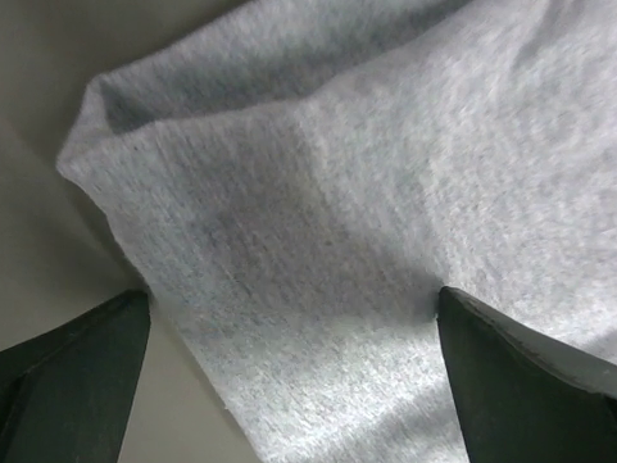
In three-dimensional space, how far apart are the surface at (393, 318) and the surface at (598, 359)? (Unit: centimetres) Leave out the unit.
6.1
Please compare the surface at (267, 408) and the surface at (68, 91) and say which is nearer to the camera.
surface at (68, 91)
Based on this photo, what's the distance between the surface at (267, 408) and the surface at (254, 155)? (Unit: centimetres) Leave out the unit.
8.3
